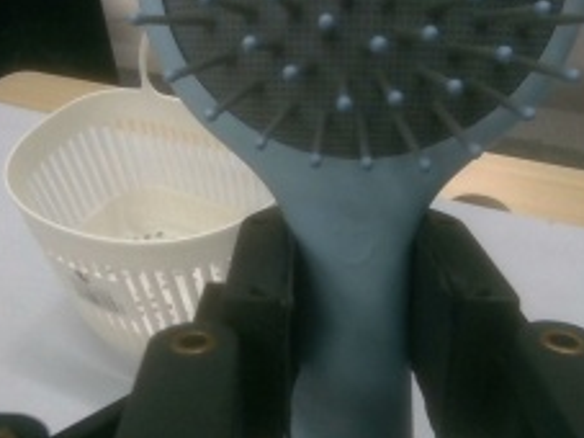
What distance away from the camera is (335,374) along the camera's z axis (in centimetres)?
9.2

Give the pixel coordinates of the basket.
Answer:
(119, 225)

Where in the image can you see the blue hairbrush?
(358, 253)

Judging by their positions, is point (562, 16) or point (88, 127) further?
point (88, 127)

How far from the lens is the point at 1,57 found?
1.45 m

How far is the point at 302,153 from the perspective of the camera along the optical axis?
8.5cm

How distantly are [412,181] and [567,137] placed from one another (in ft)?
5.67

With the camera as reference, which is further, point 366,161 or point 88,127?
point 88,127

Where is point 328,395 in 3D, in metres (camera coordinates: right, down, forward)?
(0.006, 0.029, 0.093)

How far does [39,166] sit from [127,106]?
0.06m

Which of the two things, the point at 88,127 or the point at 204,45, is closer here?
the point at 204,45

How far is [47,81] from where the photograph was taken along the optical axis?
63.4 cm

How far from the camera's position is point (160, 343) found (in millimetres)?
70

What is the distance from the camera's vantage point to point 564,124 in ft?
5.46

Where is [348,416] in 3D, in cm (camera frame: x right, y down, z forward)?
(0.9, 3.3, 9.3)

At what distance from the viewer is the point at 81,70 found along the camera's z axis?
1.67 meters

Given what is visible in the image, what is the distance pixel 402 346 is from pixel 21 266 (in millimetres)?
347

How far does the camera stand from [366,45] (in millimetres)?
79
